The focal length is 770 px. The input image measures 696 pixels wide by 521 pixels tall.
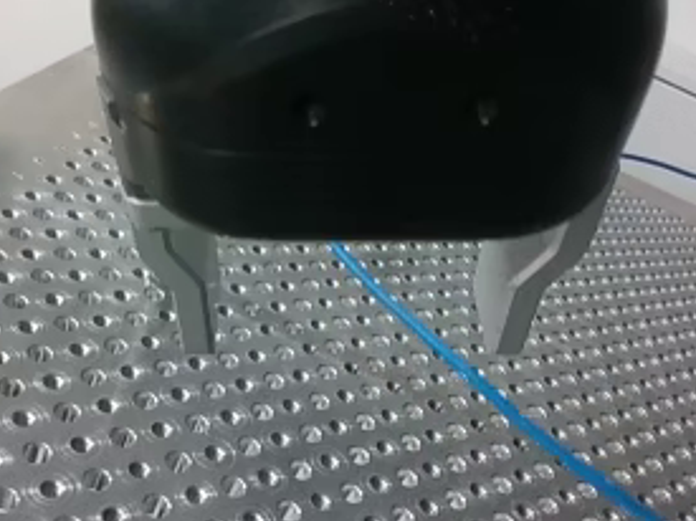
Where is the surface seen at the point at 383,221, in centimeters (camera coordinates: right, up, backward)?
(0.4, 0.5, -9.1)

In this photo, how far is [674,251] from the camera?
639 mm

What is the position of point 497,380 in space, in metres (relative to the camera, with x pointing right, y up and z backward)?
(0.071, -0.058, -0.371)

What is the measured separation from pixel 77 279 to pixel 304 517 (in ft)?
0.445

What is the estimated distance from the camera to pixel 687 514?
1.137 ft

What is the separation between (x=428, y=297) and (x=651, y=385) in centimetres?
13.4

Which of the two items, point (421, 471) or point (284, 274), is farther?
point (284, 274)

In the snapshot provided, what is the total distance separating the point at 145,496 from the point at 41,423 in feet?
0.135

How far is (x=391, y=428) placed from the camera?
1.016ft

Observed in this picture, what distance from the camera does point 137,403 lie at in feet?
0.874

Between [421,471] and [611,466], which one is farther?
[611,466]

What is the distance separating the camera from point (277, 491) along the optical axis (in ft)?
0.841

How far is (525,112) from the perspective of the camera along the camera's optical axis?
8.2 cm

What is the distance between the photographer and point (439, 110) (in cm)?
8.1

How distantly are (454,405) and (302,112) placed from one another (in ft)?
0.910

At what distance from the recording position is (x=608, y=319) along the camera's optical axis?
48.2cm

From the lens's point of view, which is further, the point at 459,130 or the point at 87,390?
the point at 87,390

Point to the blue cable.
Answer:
(509, 413)
